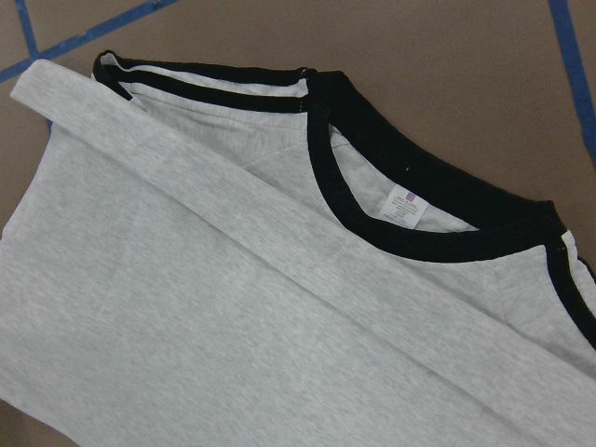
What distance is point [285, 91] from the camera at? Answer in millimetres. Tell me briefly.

The range from the camera to point [285, 91] is 302 mm.

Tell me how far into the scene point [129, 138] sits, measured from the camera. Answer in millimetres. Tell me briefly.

The range from the camera to point [129, 138] is 322 mm.

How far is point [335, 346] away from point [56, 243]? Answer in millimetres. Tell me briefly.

Measured in 3D, the distance from point [335, 346] to point [56, 243] is 238 mm.

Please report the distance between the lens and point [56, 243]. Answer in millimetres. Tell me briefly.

The camera sees point [56, 243] at a depth of 347 mm.

